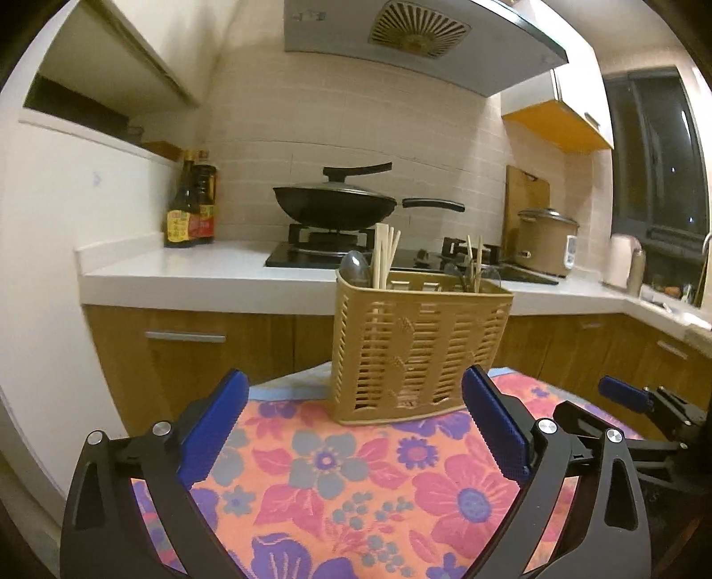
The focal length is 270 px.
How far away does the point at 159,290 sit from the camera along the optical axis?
1.071 ft

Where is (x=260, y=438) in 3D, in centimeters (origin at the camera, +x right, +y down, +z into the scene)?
(-8.8, 13.3, 22.0)

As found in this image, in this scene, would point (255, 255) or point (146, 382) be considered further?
point (255, 255)

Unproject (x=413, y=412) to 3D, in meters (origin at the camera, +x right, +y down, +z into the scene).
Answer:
(0.062, 0.125, 0.270)

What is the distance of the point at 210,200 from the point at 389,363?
757mm

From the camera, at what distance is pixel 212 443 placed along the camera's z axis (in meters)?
0.073

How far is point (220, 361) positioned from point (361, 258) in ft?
0.942

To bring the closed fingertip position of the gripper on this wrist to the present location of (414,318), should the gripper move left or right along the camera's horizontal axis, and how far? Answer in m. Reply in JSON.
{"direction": "right", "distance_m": 0.051}

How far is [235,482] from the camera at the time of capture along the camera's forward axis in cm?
16.5

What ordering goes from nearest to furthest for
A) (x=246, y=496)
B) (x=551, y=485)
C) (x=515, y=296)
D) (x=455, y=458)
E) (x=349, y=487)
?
(x=551, y=485) < (x=246, y=496) < (x=349, y=487) < (x=455, y=458) < (x=515, y=296)

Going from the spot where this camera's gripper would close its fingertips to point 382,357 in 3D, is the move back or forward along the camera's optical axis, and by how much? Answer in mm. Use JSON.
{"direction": "forward", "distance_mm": 109}

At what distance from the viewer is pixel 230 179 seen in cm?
81.3

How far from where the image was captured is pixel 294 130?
815 millimetres

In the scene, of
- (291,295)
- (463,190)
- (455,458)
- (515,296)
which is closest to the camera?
(455,458)

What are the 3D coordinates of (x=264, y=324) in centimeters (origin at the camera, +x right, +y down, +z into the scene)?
(-13.4, 4.2, 38.8)

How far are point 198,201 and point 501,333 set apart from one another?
78.4 centimetres

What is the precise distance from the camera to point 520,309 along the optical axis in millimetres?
470

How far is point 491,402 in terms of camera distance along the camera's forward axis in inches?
3.24

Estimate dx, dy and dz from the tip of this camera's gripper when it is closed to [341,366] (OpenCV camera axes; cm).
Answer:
(-1.3, 3.0, 11.4)

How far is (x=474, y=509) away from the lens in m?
0.156

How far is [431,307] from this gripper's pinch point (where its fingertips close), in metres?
0.122

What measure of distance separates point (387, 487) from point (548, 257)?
38.58 inches

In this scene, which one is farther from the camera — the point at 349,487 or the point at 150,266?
the point at 150,266

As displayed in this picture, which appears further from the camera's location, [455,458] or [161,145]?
[161,145]

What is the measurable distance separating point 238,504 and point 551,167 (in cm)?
167.8

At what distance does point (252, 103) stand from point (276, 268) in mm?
755

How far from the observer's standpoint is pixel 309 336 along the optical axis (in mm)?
412
